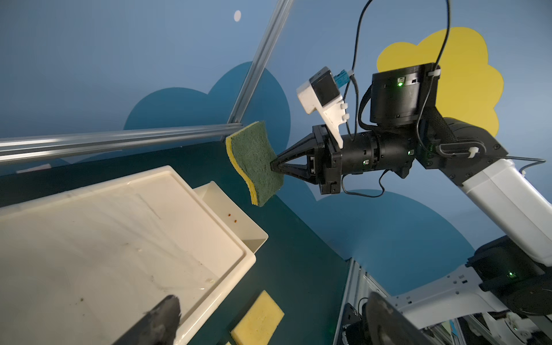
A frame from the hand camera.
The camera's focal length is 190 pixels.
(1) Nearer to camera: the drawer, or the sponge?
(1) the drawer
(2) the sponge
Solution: (2)
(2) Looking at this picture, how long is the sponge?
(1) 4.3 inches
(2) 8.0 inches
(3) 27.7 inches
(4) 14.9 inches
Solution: (1)
